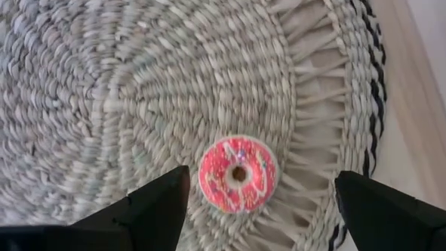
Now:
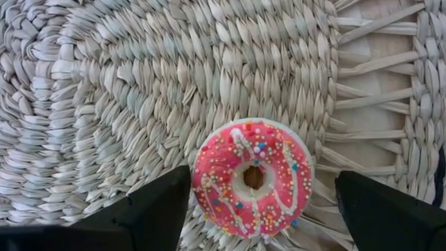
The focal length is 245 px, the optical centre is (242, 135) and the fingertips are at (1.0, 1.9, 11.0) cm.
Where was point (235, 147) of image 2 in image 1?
[226, 154]
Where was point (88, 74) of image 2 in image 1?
[128, 108]
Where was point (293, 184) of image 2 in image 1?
[264, 176]
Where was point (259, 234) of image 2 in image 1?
[244, 210]
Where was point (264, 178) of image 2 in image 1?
[246, 173]
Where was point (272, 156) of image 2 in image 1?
[249, 159]
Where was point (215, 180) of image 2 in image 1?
[214, 176]
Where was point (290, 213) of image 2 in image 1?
[262, 195]
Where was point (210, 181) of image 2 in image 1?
[211, 177]
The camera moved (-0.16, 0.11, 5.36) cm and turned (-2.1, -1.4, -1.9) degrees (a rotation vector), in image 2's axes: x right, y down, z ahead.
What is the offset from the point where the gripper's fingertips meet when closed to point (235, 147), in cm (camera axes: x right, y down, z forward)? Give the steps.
Same point in image 1: (226, 154)
Lens distortion: small
With the camera's turn undone = (226, 154) rotated by (2.1, 1.4, 1.9) degrees = (232, 145)
Shift in x = 232 − 235 = -3 px, too small to triangulate
Estimated depth ≈ 9.1 cm
Right of the camera = (x − centre x) × depth ÷ focal length = (235 − 242) × 9.1 ÷ 245 = -0.3 cm
Down from the camera = (y − centre y) × depth ÷ focal length = (147 − 135) × 9.1 ÷ 245 = 0.4 cm
Offset = (right, down, depth) − fingertips = (-0.3, 0.4, 9.1) − (1.0, 1.9, 11.0) = (-1.3, -1.5, -1.9) cm
Would the fingertips close on that exact spot? no
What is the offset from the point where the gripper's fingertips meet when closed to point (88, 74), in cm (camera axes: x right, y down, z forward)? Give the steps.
Same point in image 1: (128, 108)
Lens distortion: small
With the camera's turn undone = (128, 108) rotated by (2.1, 1.4, 1.9) degrees = (136, 96)
Shift in x = 136 − 88 = 48 px
Pixels from centre = 136 − 242 = -106 px
Depth = (focal length × move right − pixels from centre × move ahead) ÷ shift = (245 × (-0.16) − (-106) × 5.36) ÷ 48 = (-39.2 − (-568.16)) ÷ 48 = 528.96 ÷ 48 = 11.0 cm
Right of the camera = (x − centre x) × depth ÷ focal length = (88 − 242) × 11.0 ÷ 245 = -6.9 cm
Down from the camera = (y − centre y) × depth ÷ focal length = (74 − 135) × 11.0 ÷ 245 = -2.7 cm
Offset = (right, down, depth) − fingertips = (-6.9, -2.7, 11.0) − (1.0, 1.9, 11.0) = (-7.9, -4.6, 0.0) cm
Would the fingertips close on that exact spot? no
